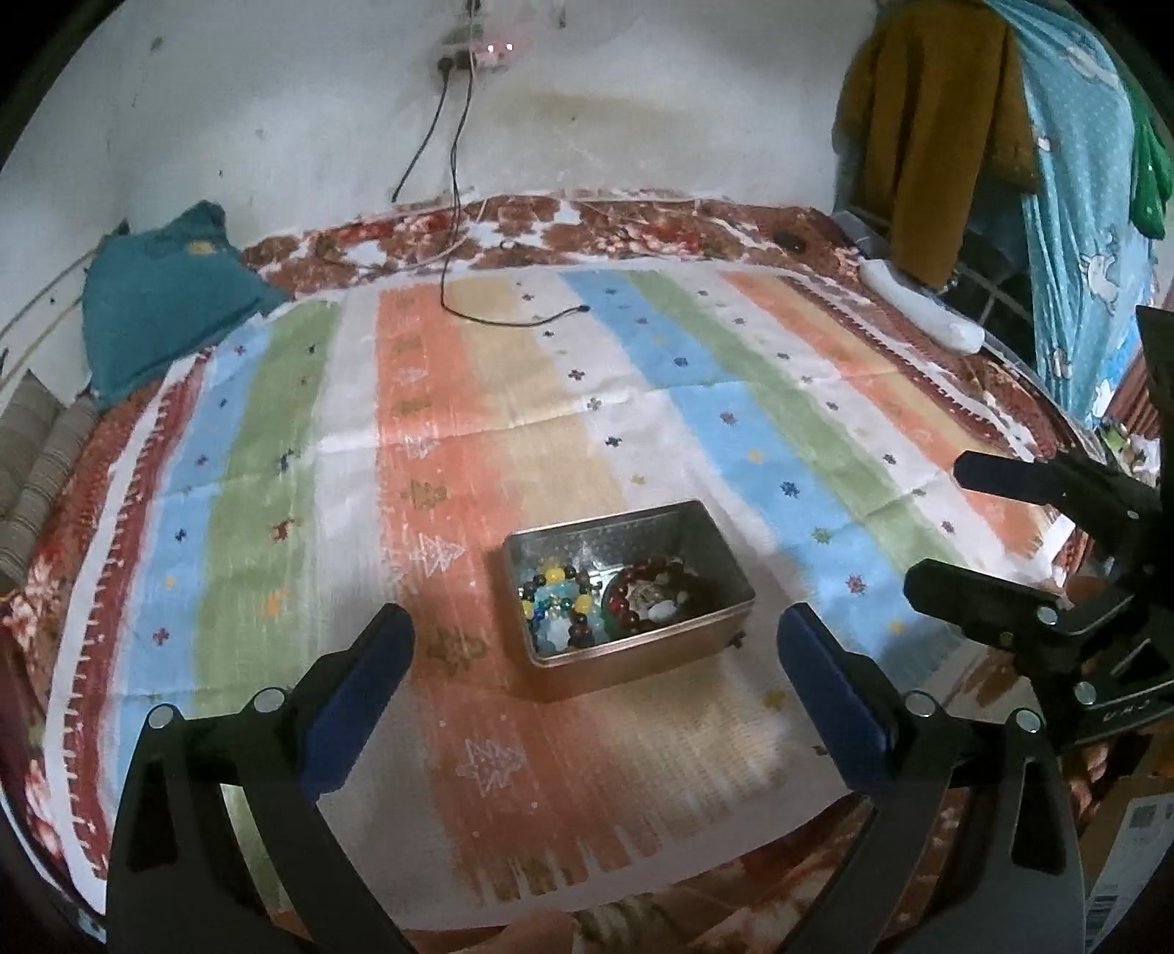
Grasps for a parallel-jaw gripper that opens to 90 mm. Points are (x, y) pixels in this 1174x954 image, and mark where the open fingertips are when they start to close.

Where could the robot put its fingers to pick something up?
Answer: [[634, 622], [644, 694]]

